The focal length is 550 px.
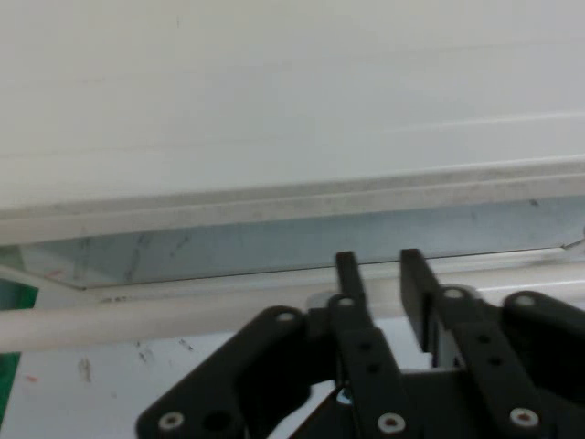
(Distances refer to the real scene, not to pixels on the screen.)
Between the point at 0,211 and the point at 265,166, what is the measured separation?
12.0cm

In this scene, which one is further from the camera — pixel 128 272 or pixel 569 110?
pixel 128 272

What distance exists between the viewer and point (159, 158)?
245mm

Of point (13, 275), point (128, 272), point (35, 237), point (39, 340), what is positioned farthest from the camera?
point (128, 272)

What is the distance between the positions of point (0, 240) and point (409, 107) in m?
0.206

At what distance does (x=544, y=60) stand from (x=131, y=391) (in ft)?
1.514

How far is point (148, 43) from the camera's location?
26.4 cm

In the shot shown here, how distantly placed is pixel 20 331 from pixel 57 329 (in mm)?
15

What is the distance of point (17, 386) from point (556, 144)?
52.5cm

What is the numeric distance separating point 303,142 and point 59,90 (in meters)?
0.116

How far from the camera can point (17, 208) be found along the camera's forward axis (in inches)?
9.68

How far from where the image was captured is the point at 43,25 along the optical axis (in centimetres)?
27.0

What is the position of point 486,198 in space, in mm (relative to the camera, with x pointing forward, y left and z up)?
(270, -94, 10)

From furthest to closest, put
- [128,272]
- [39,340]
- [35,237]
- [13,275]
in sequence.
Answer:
[128,272] → [13,275] → [35,237] → [39,340]

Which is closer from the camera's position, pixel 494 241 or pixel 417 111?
pixel 417 111

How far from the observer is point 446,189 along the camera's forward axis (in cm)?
25.8

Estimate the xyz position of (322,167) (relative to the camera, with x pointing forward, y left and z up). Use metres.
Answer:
(0.242, -0.013, 0.022)

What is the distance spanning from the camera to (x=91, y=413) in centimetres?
53.5

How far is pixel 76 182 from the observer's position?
9.60 inches

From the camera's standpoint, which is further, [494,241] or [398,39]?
[494,241]

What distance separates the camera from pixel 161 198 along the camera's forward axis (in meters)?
0.243

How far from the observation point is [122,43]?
264 millimetres

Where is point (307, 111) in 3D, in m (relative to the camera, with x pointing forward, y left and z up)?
(0.250, -0.007, 0.049)
